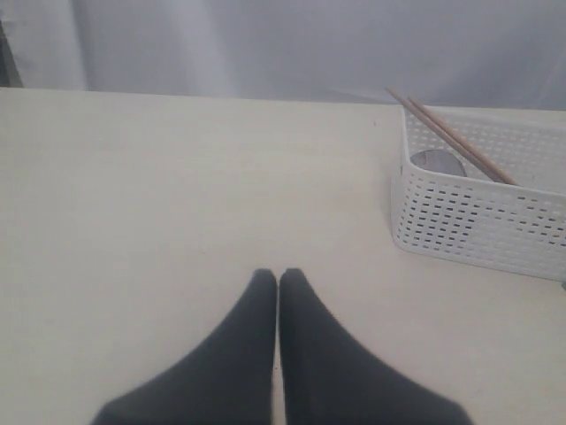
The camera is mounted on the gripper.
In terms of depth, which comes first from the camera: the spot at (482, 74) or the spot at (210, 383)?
The spot at (210, 383)
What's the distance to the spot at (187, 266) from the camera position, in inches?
~14.7 in
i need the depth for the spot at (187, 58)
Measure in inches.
~29.4 in
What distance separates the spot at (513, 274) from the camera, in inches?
~15.4 in
